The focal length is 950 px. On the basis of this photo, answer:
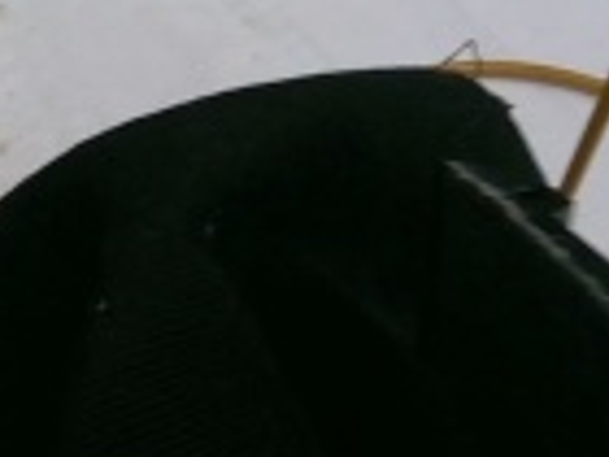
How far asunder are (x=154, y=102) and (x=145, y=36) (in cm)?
3.6

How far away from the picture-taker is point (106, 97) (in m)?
0.327

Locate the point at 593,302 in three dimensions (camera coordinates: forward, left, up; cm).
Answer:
(8.8, -2.4, -0.6)

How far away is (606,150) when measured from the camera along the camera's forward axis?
33.5cm

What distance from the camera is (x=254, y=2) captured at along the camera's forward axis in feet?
1.215

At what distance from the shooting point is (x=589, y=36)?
0.374m

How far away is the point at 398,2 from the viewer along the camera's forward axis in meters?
0.378

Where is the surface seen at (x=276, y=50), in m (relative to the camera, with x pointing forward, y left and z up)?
(0.352, 0.011, 0.066)

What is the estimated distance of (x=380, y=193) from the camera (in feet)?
0.471

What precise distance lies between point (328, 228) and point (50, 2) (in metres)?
0.255

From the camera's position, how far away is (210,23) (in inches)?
14.12

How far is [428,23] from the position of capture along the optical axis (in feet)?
1.214

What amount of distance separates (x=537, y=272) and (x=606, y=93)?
0.175 meters

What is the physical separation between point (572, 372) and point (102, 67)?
0.274m

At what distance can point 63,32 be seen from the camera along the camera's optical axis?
0.348 meters

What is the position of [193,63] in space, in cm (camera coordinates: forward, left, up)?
(34.3, 4.1, 6.0)
